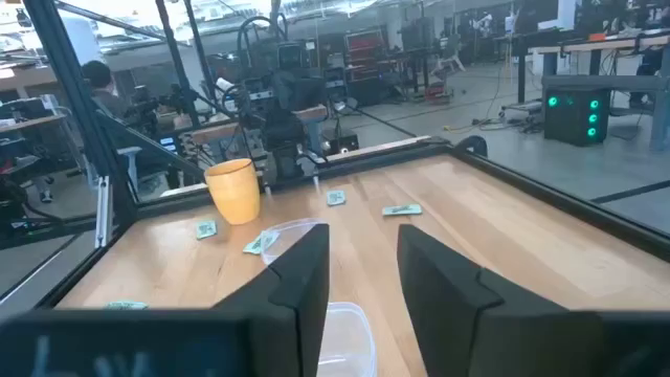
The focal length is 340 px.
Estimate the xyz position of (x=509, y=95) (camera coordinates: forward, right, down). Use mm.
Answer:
(4372, 2261, -1206)

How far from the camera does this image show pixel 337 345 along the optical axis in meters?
0.269

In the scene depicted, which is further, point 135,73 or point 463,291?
point 135,73

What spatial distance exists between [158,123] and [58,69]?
2007mm

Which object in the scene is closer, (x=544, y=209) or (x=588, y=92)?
(x=544, y=209)

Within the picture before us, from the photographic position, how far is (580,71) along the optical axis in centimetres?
353.5

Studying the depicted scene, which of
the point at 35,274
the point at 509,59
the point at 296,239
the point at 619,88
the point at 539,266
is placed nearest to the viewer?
the point at 539,266

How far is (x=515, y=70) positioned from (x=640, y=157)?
2062 millimetres

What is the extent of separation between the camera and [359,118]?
181.34 inches

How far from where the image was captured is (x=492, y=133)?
3.979 m

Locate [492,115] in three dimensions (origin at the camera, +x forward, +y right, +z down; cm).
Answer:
(408.8, 190.8, -88.6)

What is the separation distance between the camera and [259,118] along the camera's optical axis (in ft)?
1.827

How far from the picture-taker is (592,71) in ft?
10.833

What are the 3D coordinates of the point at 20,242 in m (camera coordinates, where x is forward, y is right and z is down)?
(0.684, -0.639, 0.109)

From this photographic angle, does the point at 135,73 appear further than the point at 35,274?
Yes

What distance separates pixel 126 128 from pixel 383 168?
54.8cm

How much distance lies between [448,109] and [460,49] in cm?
80.5

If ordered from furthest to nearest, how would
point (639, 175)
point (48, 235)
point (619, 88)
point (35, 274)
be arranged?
point (619, 88) > point (639, 175) > point (48, 235) > point (35, 274)

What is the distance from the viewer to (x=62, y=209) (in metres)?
0.802

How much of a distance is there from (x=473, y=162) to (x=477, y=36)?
446.3 cm

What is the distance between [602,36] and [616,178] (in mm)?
1303

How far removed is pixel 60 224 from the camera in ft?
2.344

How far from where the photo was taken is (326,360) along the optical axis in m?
0.269
